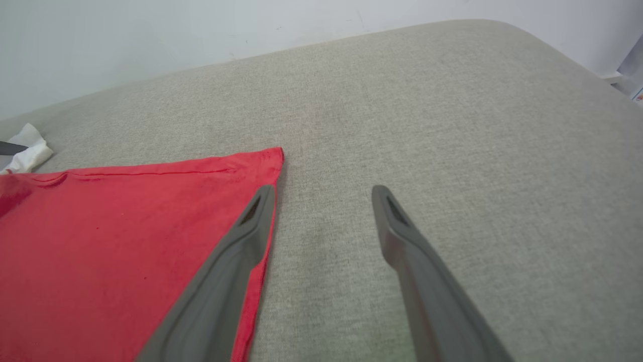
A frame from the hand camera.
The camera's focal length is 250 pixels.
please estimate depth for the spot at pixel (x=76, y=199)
20.0 centimeters
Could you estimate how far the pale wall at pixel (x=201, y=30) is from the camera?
46.4 centimeters
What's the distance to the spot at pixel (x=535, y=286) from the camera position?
12.4 centimeters
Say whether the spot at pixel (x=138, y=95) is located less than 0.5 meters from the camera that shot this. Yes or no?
yes
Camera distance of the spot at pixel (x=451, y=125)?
19.7 centimeters
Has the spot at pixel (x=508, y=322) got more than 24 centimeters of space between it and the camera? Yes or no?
no
